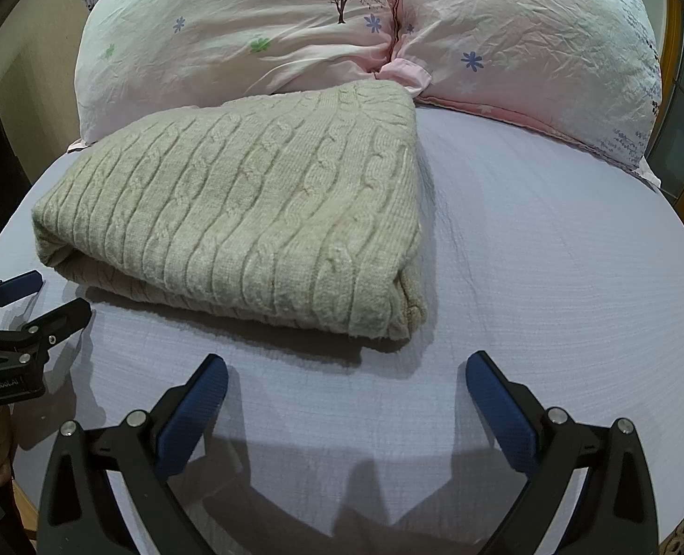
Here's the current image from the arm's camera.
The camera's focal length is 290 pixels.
How far back from the lens is pixel (x=504, y=61)? In metres, please. -> Approx. 0.213 m.
Measure the straight-line distance from pixel (x=504, y=61) to the sheet at pixel (x=559, y=253). In metres, please. -> Approx. 0.225 m.
What's the distance to the sheet at pixel (x=559, y=253) from the camera position? In metres, please. -> Approx. 0.172 m.
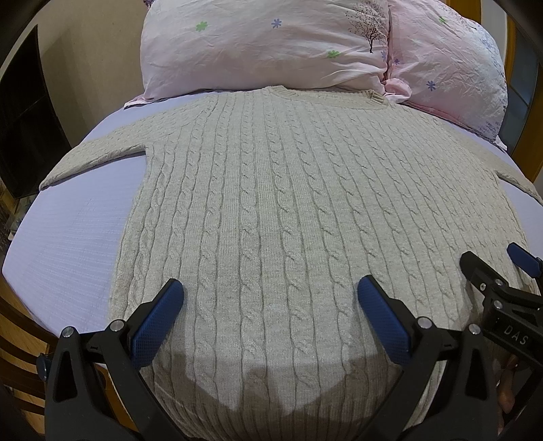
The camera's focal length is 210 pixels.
How far back from the lens is the ribbed collar at pixel (x=282, y=90)? In metres, please. -> Approx. 0.293 m.
Measure the straight-line distance from the ribbed collar at pixel (x=282, y=90) to pixel (x=269, y=286). In metres, please. -> Approx. 0.310 m.
What's the distance to pixel (x=428, y=297) from the camera position? In metres, please. -> Approx. 0.097 m.
